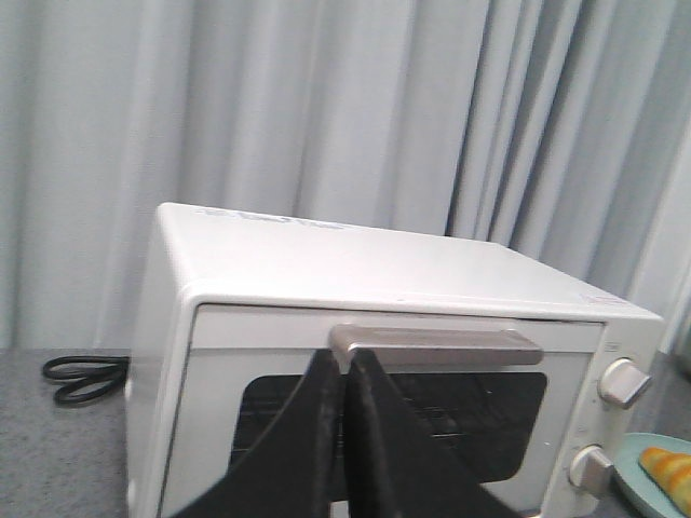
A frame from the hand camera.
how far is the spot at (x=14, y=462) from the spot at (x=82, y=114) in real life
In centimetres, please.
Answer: 32.8
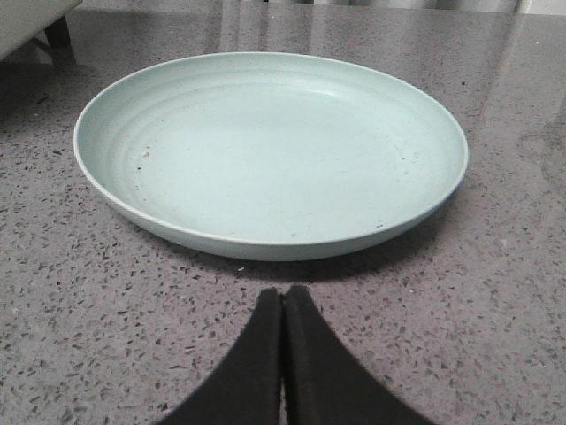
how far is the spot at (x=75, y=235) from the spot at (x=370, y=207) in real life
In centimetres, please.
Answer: 13.8
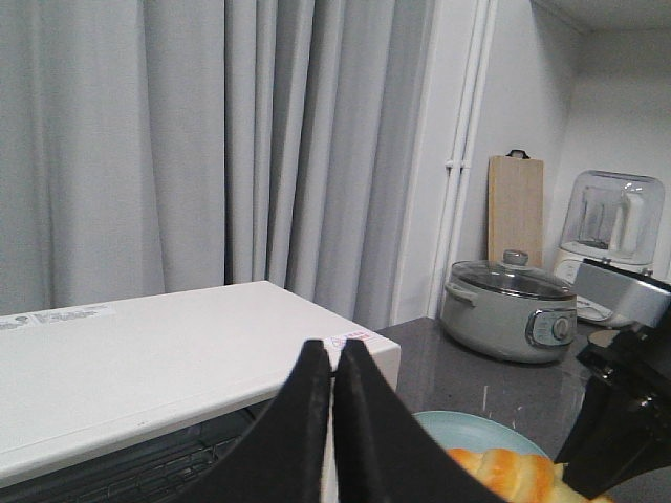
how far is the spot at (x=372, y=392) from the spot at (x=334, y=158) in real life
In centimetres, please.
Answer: 71.4
